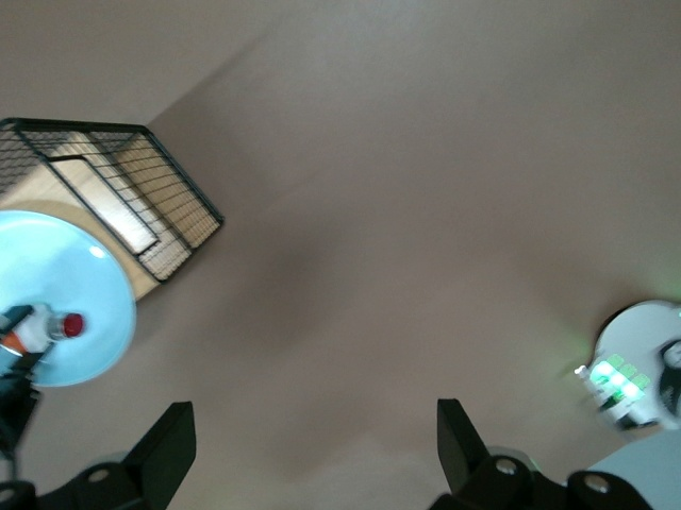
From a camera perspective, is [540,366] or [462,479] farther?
[540,366]

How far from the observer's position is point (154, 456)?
0.386ft

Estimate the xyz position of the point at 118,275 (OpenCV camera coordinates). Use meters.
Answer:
(-0.219, 0.019, 0.398)

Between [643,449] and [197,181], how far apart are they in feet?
2.76

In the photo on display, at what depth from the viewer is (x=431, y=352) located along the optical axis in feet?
2.14

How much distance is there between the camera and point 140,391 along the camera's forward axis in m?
0.65

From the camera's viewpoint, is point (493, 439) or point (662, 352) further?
point (493, 439)

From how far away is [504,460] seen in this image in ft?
0.34

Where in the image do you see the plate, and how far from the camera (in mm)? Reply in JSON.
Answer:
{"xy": [76, 279], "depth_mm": 402}

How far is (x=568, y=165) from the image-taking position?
1.871 ft

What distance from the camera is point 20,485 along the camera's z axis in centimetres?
9.9

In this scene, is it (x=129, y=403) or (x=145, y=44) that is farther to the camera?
(x=129, y=403)

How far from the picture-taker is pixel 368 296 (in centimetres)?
61.7

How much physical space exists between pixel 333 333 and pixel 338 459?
0.24m

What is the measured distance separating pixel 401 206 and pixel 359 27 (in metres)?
0.23

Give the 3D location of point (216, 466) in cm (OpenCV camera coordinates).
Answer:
(-21.7, 36.0, 69.9)

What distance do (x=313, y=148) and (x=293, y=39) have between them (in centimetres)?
13.2

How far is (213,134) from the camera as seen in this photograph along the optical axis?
53.3 centimetres
